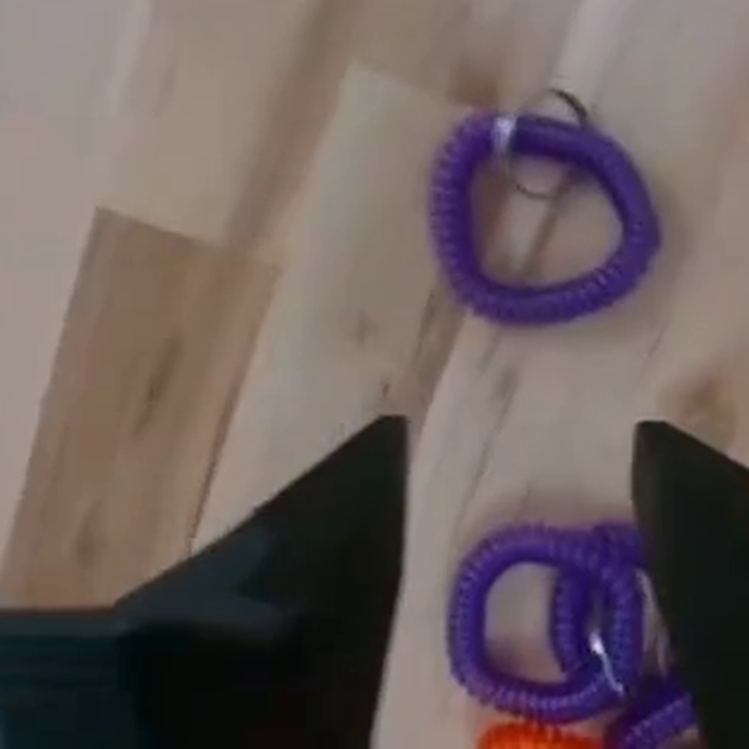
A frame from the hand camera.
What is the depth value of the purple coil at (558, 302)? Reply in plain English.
That's 17.8 cm.
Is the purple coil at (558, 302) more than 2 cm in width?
yes
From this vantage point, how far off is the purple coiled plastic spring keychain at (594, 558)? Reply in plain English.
About 18.4 cm from the camera.
